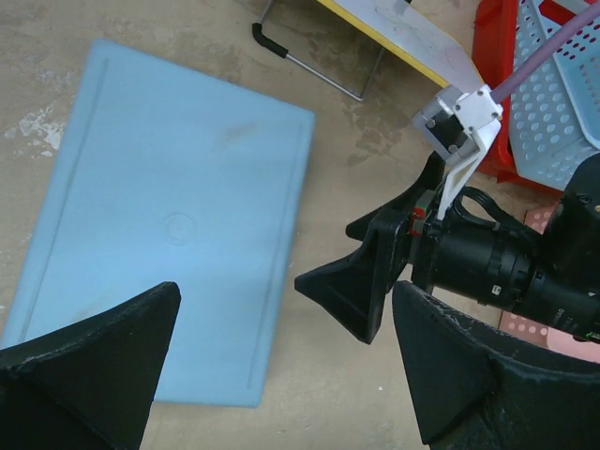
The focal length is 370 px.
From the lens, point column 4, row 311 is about 0.312 m away.
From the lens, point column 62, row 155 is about 0.262 m away.
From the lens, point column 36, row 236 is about 0.254 m away.
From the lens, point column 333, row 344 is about 0.416 m away.
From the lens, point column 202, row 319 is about 0.289 m away.
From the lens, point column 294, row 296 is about 0.405 m away.
